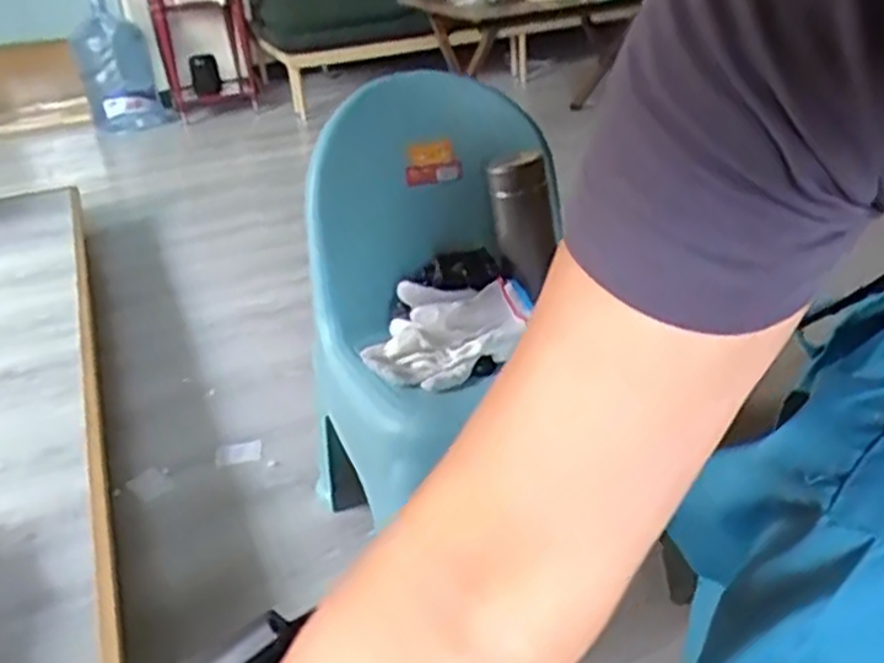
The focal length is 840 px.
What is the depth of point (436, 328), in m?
0.848
